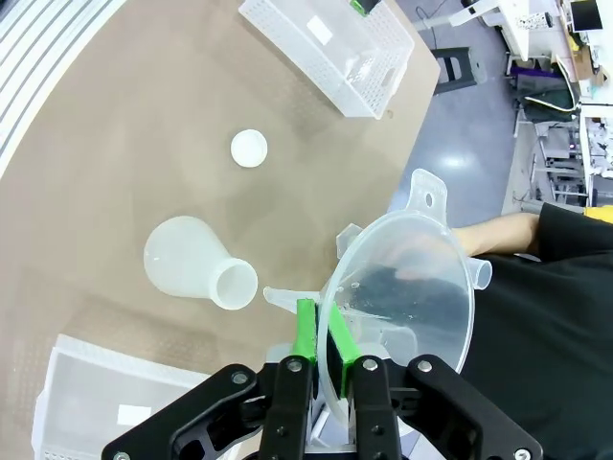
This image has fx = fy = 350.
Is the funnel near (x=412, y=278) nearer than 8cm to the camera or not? No
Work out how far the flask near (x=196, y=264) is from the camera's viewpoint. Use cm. I'd estimate 32.7cm.
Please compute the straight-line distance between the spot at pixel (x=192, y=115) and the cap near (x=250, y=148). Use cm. Just about 9.6cm.
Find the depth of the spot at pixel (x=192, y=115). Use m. It's roughly 0.422m from the lens.
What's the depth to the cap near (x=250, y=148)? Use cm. Looks like 47.8cm.
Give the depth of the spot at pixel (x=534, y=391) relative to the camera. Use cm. Depth: 39.3cm.
